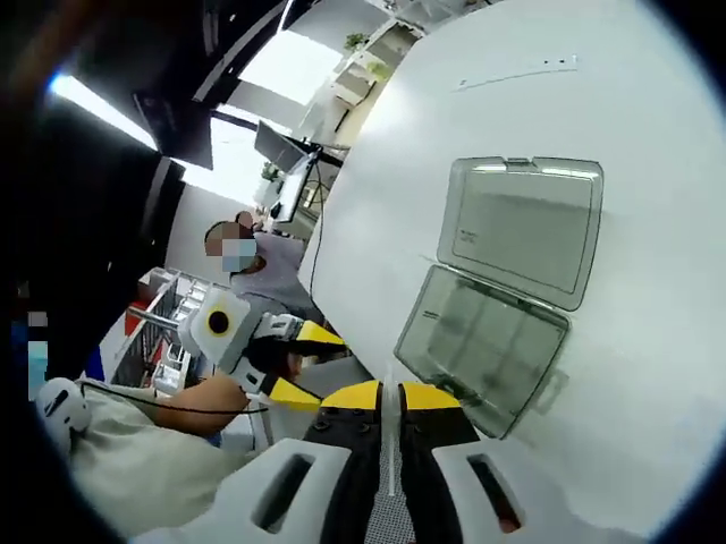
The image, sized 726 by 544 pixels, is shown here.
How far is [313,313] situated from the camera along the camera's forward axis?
3.594 feet

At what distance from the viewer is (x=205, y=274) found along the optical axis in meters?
3.43

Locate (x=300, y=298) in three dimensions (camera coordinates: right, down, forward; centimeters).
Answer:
(-37.4, 10.0, 103.4)

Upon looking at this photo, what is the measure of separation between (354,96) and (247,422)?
4.78 m

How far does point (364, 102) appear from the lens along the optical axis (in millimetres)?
3414

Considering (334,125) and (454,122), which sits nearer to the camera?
(454,122)

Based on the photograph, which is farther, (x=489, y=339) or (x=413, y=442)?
(x=489, y=339)

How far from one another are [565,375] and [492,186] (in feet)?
0.64

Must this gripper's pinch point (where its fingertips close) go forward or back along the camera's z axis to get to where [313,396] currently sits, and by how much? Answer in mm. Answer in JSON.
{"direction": "forward", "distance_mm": 44}

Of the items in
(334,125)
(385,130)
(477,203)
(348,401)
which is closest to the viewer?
(348,401)

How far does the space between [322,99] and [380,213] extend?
176.35 inches

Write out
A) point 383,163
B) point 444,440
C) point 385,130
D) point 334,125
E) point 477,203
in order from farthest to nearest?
1. point 334,125
2. point 385,130
3. point 383,163
4. point 477,203
5. point 444,440

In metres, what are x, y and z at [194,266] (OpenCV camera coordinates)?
(-3.369, -0.174, 3.304)

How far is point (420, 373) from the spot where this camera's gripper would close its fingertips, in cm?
12.5

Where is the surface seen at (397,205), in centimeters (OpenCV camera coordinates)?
(2.8, -13.4, 43.7)

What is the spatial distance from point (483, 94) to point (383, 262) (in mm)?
377

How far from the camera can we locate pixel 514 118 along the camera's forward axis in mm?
259

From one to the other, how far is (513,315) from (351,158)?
2.418 feet

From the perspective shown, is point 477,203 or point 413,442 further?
point 477,203

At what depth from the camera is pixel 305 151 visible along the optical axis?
2.780 feet

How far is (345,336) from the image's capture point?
45.8cm

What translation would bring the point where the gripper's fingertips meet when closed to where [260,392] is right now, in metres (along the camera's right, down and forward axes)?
(-0.120, 0.048, 0.046)

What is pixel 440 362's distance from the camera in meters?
0.27

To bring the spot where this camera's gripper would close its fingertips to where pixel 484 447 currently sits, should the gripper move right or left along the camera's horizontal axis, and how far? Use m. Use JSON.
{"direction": "right", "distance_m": 0.017}

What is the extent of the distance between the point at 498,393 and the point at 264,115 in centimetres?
461.2

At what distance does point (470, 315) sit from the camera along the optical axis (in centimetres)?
25.8

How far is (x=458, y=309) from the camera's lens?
0.896 ft
